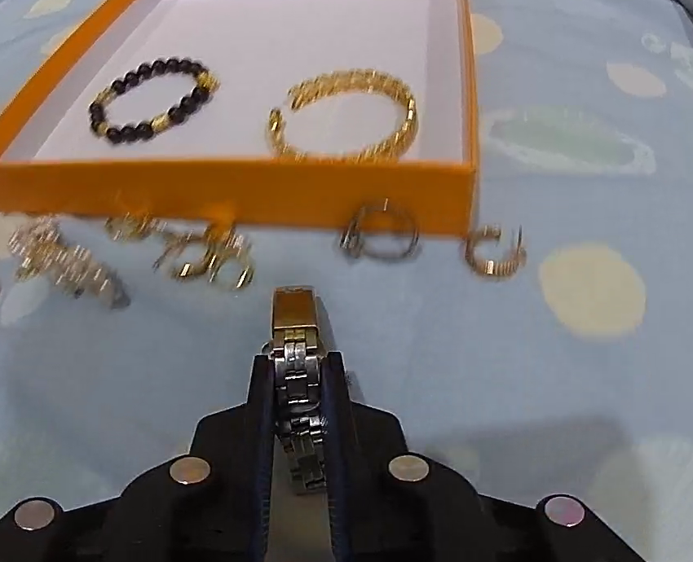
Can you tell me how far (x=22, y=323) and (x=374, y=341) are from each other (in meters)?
0.127

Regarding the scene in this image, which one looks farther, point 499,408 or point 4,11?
point 4,11

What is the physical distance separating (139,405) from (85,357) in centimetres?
2.9

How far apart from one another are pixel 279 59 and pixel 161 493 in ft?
0.691

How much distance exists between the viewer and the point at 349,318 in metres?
0.145

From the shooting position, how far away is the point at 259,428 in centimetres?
9.3

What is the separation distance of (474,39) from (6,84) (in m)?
0.302

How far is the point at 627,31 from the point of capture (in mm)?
214

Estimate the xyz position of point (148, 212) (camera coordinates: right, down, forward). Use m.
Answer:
(-0.071, -0.024, 0.172)

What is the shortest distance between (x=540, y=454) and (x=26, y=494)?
14.7 centimetres

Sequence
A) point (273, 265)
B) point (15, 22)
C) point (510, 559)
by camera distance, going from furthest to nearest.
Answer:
point (15, 22) → point (273, 265) → point (510, 559)

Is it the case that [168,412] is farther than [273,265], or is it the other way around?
[273,265]

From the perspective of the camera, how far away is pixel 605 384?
4.88 inches

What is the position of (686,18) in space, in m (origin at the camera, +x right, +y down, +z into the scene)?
(0.204, -0.146, 0.214)

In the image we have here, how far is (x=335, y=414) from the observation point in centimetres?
9.7

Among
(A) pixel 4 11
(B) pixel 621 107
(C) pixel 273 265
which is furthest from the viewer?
(A) pixel 4 11

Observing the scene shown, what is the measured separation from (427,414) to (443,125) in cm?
11.3

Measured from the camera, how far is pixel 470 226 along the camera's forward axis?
158 millimetres

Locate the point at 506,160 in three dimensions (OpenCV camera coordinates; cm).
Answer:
(5.8, -4.2, 17.3)

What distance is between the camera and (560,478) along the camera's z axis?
0.112m

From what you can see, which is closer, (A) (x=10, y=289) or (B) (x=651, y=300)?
(B) (x=651, y=300)

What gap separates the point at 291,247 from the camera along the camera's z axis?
16.1cm

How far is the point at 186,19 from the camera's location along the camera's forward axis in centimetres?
27.0
